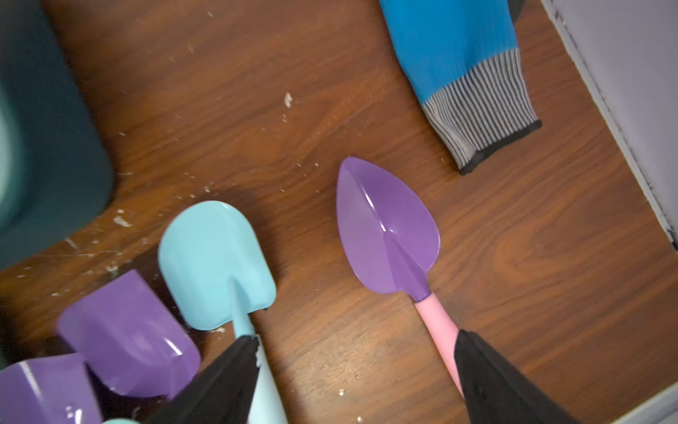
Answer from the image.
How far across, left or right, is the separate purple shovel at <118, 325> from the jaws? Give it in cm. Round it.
From here, 18 cm to the left.

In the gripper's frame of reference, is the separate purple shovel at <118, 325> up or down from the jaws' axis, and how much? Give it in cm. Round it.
It's 6 cm down.

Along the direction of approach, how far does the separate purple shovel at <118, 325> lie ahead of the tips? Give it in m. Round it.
0.06 m along the approach axis.

